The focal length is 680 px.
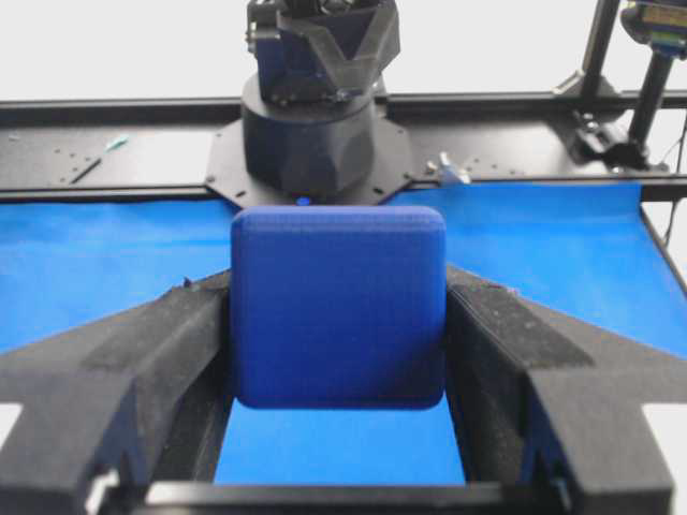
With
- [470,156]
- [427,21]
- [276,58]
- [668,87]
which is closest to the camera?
[276,58]

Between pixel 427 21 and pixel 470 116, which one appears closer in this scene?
pixel 470 116

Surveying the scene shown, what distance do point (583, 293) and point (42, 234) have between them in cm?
48.7

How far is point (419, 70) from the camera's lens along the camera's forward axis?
0.869m

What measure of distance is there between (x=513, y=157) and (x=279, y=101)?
0.874ft

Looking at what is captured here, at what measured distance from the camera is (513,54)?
0.900 meters

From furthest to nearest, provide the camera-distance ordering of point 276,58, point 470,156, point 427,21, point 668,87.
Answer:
point 427,21 → point 668,87 → point 470,156 → point 276,58

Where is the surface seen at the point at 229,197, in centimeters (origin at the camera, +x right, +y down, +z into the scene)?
(-9.6, -5.1, 63.6)

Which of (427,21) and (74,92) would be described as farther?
(427,21)

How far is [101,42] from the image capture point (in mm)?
935

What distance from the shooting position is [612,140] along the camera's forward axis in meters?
0.730

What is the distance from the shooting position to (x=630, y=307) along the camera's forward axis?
0.566 metres

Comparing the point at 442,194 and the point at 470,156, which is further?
the point at 470,156

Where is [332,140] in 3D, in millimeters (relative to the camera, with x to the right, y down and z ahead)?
(0, -100, 608)

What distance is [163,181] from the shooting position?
2.196ft

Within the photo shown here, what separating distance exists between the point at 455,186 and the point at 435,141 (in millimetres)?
113

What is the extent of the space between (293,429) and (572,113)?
20.41 inches

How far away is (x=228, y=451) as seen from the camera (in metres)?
0.474

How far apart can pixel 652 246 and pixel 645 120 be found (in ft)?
0.548

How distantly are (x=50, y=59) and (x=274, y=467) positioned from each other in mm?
681

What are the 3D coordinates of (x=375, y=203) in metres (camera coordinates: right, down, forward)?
(0.040, -0.046, 0.630)

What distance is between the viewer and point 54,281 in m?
0.592

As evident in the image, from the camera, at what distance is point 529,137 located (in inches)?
29.69
